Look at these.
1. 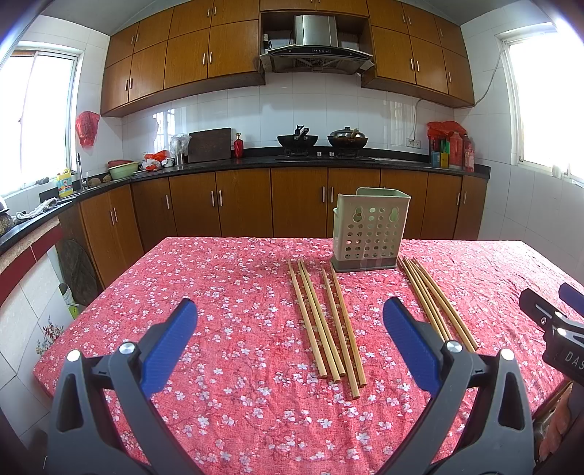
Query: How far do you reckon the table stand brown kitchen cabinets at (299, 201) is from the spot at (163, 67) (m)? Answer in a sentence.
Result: It comes to 1.67 metres.
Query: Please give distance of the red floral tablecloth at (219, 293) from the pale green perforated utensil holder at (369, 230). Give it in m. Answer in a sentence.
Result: I'd say 0.27 metres.
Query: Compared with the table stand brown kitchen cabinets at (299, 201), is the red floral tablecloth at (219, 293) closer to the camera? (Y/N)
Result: Y
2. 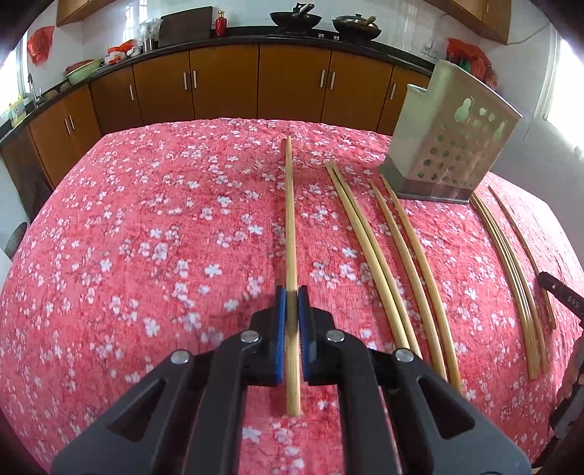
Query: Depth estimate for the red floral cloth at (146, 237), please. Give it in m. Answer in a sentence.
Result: I'd say 0.15 metres.
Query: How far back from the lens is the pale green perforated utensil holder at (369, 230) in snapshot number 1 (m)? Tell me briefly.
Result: Estimated at 0.37 metres.
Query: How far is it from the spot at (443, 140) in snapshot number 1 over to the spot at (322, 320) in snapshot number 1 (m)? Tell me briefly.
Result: About 2.26 metres, straight-line.
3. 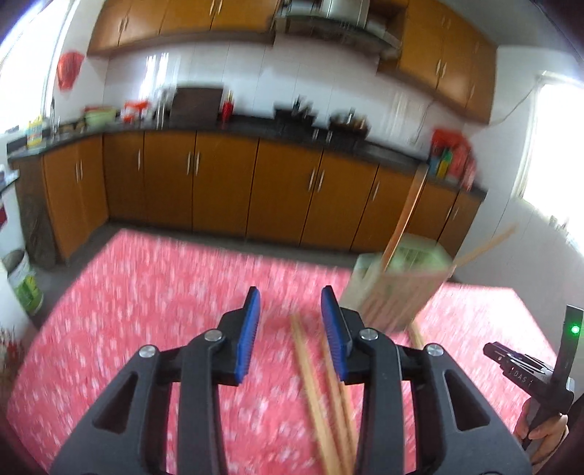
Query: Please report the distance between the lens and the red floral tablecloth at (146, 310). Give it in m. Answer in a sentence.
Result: It's 0.26 metres away.
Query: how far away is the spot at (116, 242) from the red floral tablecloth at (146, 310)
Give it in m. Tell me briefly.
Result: approx 0.20 metres
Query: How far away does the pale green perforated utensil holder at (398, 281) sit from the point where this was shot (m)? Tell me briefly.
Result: Looks like 0.23 metres.
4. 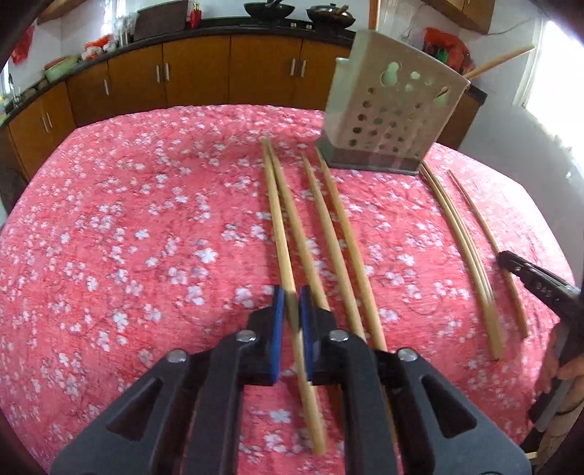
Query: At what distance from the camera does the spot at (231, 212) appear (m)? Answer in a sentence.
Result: I'd say 0.16 metres.
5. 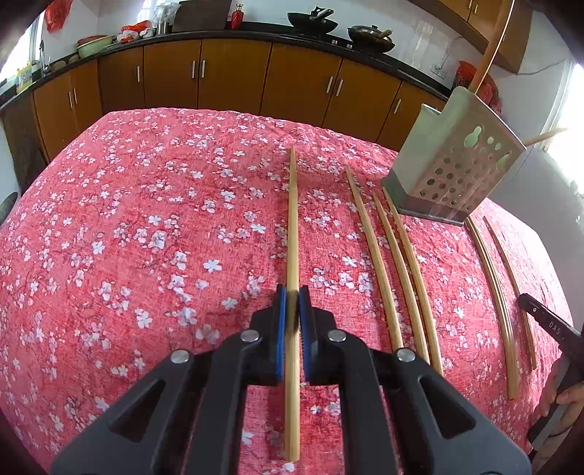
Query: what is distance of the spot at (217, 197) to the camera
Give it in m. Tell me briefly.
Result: Estimated at 0.17 metres.
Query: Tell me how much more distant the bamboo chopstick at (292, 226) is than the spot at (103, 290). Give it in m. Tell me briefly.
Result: Roughly 0.06 metres.
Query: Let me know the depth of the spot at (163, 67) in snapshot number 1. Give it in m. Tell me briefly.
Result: Looks like 1.24 metres.
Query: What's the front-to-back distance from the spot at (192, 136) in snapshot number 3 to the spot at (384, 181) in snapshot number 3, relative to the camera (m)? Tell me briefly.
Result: Approximately 0.23 metres.
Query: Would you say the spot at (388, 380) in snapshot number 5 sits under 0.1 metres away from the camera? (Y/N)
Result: Y
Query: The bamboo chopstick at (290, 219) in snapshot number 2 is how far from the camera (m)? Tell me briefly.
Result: Close to 0.17 metres.
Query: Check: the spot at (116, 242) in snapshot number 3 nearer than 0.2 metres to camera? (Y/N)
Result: N
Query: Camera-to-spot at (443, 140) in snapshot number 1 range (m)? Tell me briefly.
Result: 1.67 metres, roughly.
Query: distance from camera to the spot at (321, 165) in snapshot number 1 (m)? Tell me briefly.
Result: About 1.42 metres from the camera.
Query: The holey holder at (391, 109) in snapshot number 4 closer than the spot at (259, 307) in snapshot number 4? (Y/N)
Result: N
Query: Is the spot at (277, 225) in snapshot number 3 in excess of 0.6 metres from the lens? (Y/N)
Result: Y
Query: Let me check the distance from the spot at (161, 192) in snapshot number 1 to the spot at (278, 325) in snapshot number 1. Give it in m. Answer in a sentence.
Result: They're about 1.59 metres apart.
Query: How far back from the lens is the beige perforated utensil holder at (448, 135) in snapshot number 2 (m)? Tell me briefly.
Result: Close to 0.15 metres.
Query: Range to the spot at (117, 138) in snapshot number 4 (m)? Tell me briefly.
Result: 0.21 metres, roughly.
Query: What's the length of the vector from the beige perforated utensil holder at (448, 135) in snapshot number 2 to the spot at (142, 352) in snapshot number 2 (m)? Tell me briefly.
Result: 0.28 metres
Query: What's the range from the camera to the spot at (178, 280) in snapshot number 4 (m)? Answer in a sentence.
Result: Its depth is about 0.12 metres.
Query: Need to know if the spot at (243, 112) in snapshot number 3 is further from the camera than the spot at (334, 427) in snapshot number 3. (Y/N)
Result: Y
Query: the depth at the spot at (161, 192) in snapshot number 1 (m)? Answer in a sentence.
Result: It's 1.46 metres away.
